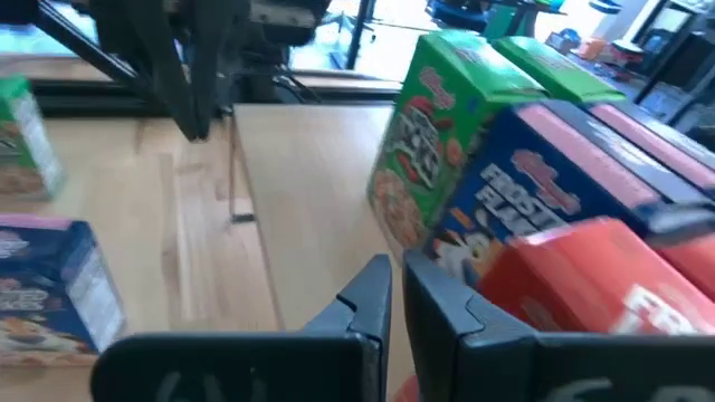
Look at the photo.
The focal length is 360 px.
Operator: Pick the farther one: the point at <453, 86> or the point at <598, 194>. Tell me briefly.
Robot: That would be the point at <453, 86>.
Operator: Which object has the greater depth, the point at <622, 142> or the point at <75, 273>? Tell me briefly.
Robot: The point at <75, 273>.
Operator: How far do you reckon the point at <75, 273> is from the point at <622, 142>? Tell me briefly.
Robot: 30.1 cm
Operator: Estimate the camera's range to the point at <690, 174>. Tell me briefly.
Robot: It's about 13.4 cm away.
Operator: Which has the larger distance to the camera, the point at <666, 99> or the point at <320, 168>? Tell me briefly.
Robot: The point at <666, 99> is more distant.
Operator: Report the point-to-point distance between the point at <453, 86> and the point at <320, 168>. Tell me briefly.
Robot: Around 14.0 cm, point to point.
